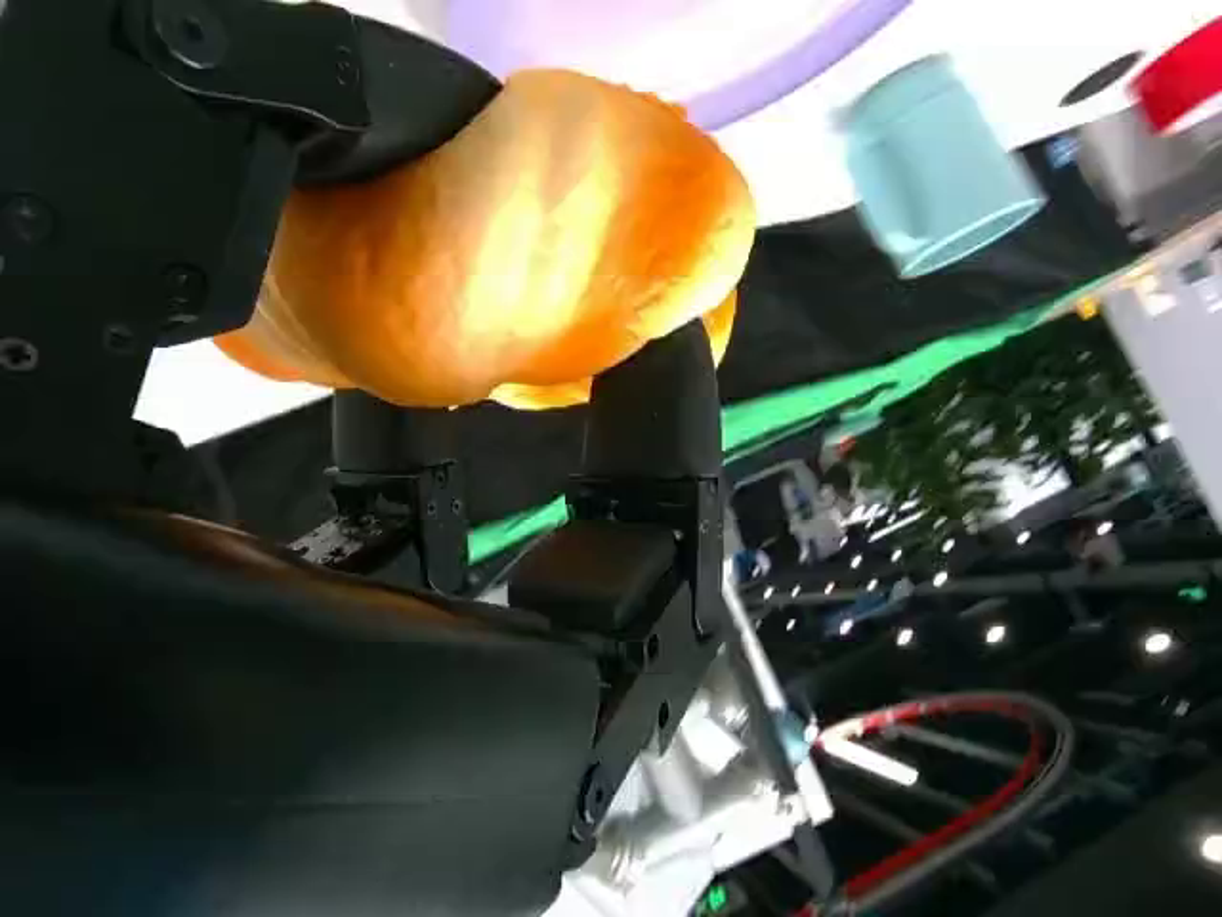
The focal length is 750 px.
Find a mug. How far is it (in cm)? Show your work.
Position in the image: (940, 182)
Edges: (872, 86), (980, 248)
Span in pixels = sqrt((980 - 872)^2 + (248 - 86)^2) = 195 px
Actual span: about 10.9 cm
Depth = focal length * actual span / span in pixels = 750 * 10.9 / 195 = 41.9 cm
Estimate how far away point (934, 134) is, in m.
0.389
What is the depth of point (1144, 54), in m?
0.540
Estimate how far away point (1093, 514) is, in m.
4.399
